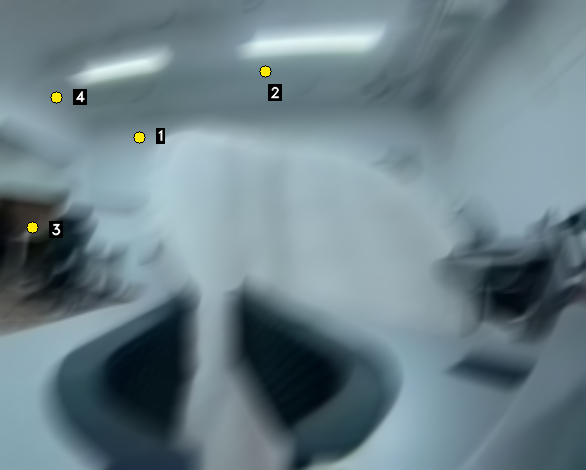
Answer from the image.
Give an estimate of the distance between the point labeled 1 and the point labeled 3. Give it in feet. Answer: 8.7 ft
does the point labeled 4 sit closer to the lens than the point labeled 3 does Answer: yes
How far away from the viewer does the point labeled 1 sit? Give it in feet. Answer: 10.7 ft
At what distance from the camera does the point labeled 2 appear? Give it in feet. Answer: 9.4 ft
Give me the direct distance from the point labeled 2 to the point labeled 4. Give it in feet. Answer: 10.9 ft
